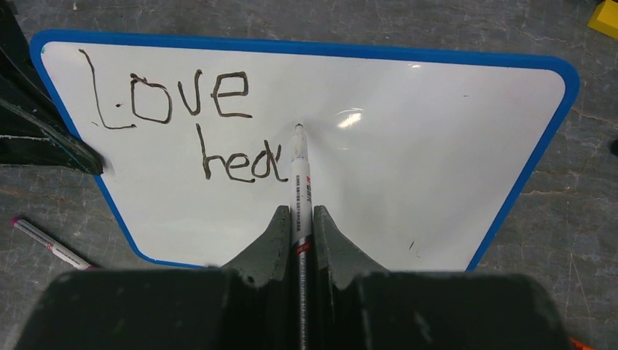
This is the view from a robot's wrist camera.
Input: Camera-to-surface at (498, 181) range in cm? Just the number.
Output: 19.5
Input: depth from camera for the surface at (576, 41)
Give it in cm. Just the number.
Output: 32.4
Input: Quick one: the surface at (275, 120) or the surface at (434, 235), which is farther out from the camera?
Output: surface at (434, 235)
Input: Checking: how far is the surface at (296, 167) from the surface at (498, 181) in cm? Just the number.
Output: 13.5
